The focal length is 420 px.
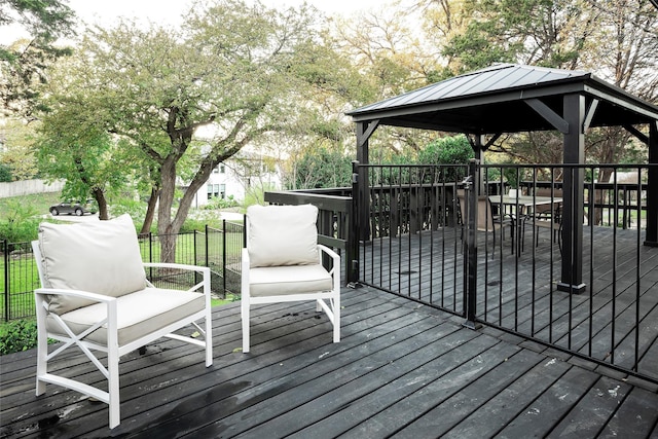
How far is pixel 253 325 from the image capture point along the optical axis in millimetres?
3279

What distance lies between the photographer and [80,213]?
1934cm

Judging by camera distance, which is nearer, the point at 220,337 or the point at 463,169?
the point at 220,337

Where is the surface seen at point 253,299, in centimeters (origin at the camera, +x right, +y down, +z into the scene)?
(-52, 55, 289)

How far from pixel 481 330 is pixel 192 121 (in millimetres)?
10781

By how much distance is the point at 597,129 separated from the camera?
1303 centimetres

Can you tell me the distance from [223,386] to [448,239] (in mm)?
5505

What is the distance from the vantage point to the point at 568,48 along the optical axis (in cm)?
1254

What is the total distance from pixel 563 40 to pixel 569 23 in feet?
2.13

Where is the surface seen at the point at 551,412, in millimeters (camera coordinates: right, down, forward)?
(1094, 950, 2053)

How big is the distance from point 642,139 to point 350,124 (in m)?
8.43

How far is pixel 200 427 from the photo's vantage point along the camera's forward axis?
1.94m

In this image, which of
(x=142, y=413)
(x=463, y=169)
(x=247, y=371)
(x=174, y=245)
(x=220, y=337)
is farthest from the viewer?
(x=174, y=245)

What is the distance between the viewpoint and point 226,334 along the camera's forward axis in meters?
3.09

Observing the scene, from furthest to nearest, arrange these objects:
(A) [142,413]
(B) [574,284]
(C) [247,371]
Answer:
(B) [574,284]
(C) [247,371]
(A) [142,413]

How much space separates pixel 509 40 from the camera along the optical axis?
13602 mm

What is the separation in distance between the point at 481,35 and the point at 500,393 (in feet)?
45.2

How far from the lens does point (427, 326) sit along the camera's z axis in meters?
3.20

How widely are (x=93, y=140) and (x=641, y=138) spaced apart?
12.5 meters

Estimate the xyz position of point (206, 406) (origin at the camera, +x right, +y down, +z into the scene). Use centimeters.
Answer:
(-62, 95, 212)

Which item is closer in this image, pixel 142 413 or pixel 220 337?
pixel 142 413

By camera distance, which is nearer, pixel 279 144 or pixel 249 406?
pixel 249 406

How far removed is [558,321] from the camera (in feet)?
10.8
